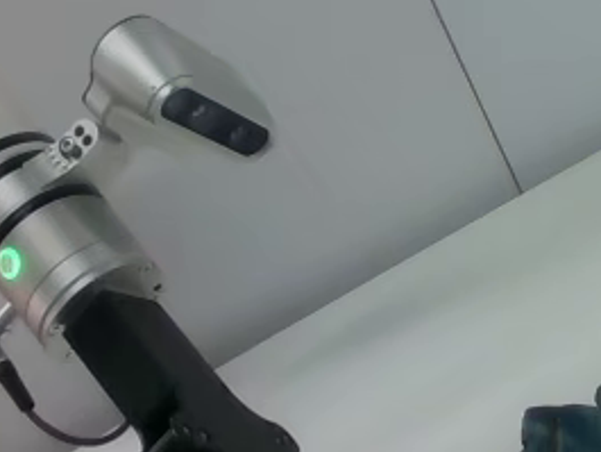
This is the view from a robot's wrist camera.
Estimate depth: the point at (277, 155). 35.6 in
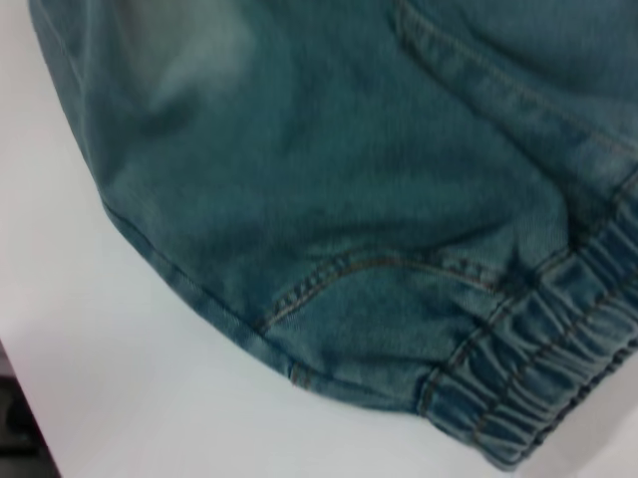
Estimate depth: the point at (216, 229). 12.0 in
